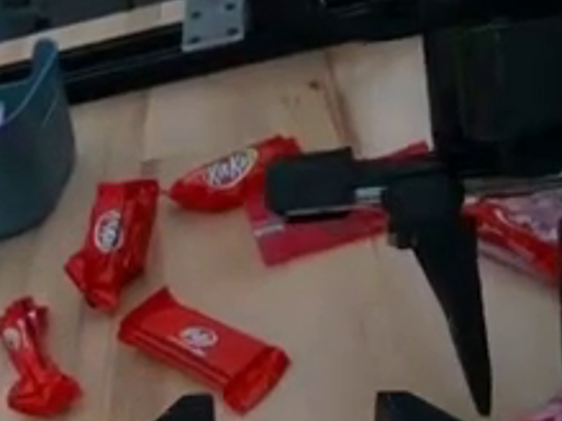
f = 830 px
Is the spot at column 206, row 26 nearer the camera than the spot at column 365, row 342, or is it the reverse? the spot at column 365, row 342
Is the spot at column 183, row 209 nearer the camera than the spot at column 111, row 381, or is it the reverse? the spot at column 111, row 381
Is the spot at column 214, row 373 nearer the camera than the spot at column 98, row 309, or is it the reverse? the spot at column 214, row 373
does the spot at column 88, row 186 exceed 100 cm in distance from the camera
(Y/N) N
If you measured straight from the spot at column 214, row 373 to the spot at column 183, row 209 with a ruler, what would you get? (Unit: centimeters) 15.9 cm
